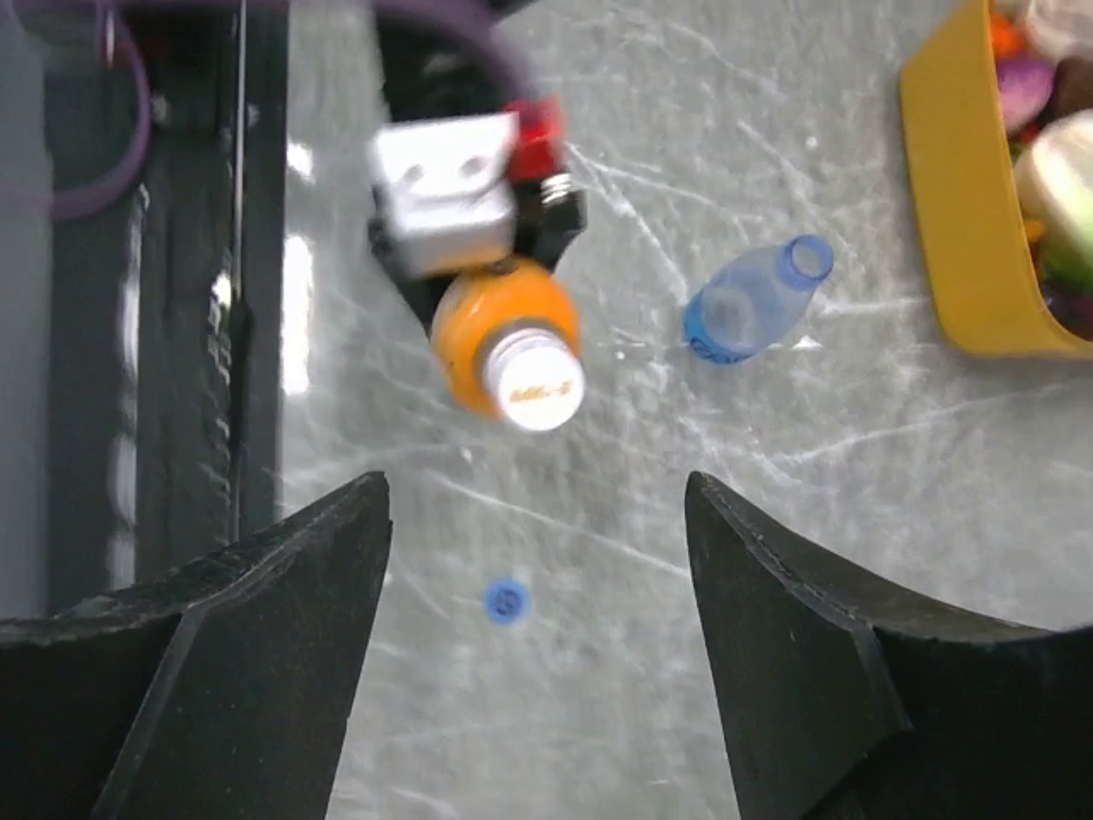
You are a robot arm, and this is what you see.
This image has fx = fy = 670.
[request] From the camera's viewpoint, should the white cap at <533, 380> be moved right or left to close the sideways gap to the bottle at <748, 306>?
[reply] right
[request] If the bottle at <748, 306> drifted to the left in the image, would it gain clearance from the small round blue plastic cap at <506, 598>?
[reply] no
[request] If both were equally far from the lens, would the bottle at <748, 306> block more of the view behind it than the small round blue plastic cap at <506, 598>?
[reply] yes
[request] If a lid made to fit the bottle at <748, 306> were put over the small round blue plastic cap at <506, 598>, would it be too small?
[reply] no
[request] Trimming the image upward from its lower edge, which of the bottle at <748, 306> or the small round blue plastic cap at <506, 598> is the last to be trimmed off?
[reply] the bottle
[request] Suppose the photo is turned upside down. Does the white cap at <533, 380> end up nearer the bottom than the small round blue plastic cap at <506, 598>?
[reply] yes
